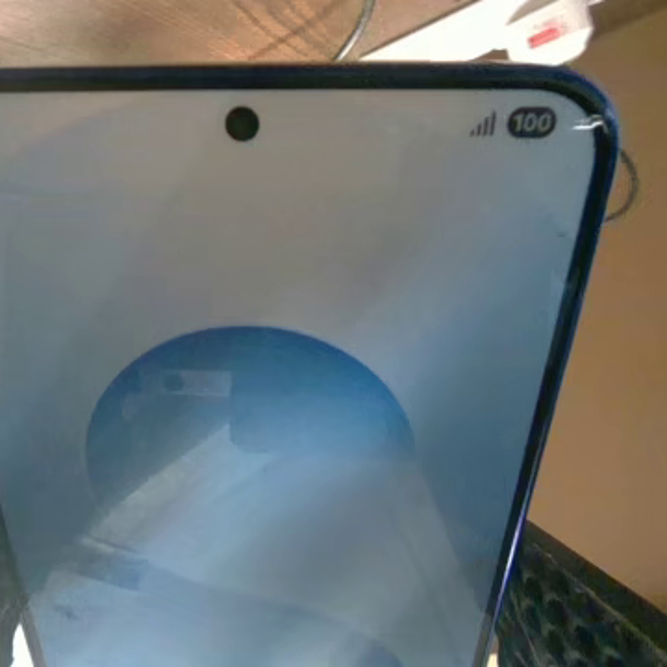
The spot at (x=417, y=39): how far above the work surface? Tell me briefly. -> It's 0.0 cm up.
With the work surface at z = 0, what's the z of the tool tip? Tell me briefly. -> The tips are 16.7 cm up.
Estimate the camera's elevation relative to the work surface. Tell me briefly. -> It's 12.8 cm up.
